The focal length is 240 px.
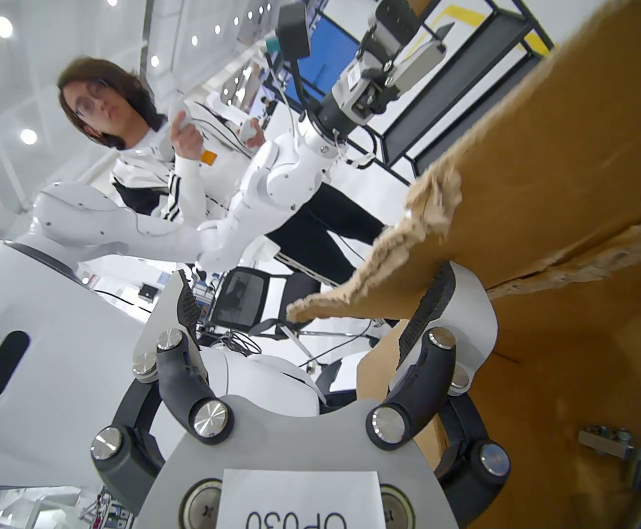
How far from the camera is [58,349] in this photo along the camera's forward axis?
0.260m

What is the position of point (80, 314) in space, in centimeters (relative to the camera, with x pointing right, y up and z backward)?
(-28.4, -7.4, -29.2)

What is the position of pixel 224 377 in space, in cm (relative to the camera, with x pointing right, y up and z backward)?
(-13.5, -20.0, -39.2)

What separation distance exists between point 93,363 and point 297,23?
17.38 inches

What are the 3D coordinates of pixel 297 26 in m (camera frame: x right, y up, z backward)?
(-0.008, 0.222, -0.219)

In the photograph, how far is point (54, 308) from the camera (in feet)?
0.894

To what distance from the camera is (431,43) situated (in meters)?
0.195

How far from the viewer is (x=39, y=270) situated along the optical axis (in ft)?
0.925

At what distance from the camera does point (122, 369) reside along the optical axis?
30.5 cm

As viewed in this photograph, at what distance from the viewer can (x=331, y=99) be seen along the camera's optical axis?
28.5 centimetres

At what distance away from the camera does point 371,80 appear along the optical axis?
0.242 meters

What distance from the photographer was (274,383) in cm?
42.7

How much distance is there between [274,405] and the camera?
39.7 centimetres
